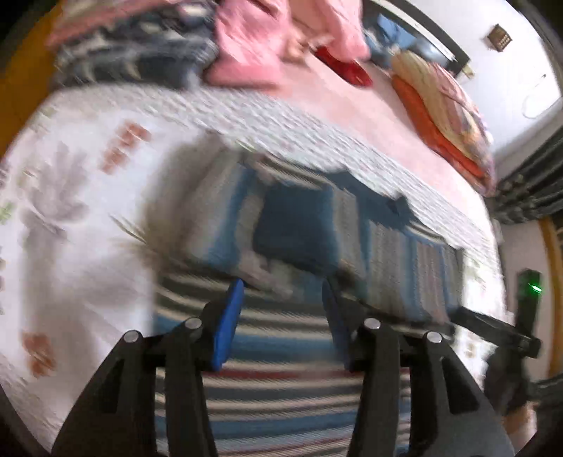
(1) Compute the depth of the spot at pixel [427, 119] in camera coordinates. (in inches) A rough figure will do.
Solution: 23
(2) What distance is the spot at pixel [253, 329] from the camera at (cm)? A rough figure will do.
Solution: 21
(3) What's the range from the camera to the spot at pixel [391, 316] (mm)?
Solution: 271
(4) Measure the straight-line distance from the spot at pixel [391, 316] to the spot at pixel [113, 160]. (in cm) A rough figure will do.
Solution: 46
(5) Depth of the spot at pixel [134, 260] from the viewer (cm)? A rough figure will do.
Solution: 20
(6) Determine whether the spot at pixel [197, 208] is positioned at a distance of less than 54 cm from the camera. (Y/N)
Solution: Y
